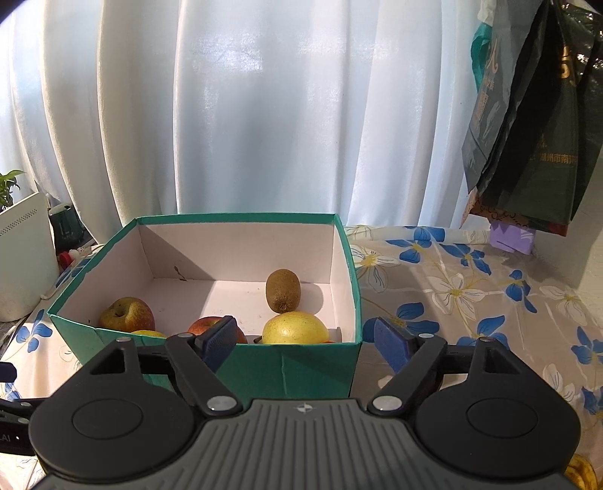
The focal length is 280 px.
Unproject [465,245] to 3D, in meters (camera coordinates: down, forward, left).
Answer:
(-0.016, 0.493, -0.318)

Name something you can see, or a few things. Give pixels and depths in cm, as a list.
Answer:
- tablecloth [471, 302]: 35.8 cm
- kiwi [283, 290]: 33.3 cm
- box [264, 362]: 18.1 cm
- pear [295, 328]: 25.7 cm

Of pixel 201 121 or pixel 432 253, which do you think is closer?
pixel 201 121

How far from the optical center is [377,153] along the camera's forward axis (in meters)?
0.486

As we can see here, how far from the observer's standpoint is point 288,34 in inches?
14.25

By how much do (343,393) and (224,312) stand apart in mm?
196

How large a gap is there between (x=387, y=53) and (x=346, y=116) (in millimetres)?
144

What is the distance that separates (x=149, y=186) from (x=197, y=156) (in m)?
0.124

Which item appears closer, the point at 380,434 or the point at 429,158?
the point at 380,434

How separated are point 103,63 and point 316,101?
0.390 meters

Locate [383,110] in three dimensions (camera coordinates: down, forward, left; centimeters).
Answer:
(-25.3, 43.8, -14.0)

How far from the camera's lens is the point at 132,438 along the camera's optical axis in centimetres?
3.9

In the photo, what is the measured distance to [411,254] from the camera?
45.4 cm

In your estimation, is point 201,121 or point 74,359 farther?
point 201,121

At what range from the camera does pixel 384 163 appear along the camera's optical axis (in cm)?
49.4

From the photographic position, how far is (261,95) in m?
0.419

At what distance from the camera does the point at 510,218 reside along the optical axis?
1.113ft

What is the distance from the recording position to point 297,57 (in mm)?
388
